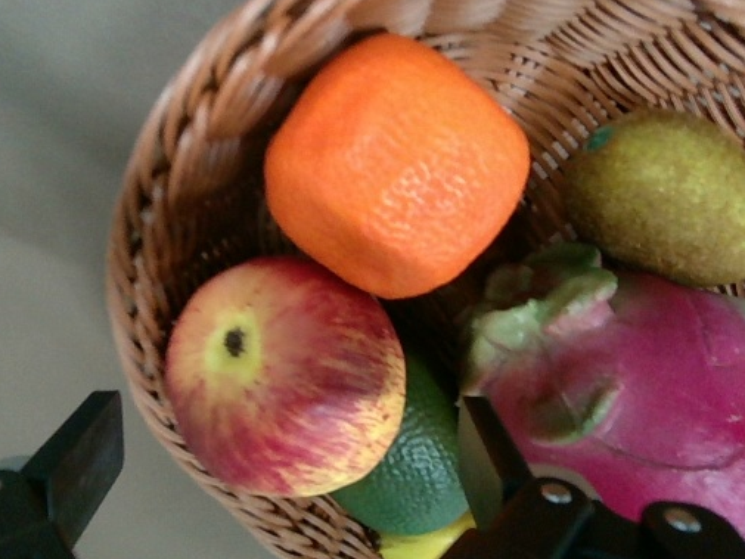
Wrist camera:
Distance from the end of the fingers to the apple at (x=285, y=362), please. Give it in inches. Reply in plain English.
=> Straight-line range from the fingertips to the apple at (x=285, y=362): 1.1 inches.
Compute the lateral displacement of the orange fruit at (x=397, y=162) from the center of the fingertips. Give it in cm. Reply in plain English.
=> The left-right offset of the orange fruit at (x=397, y=162) with respect to the end effector is 2.8 centimeters to the right.
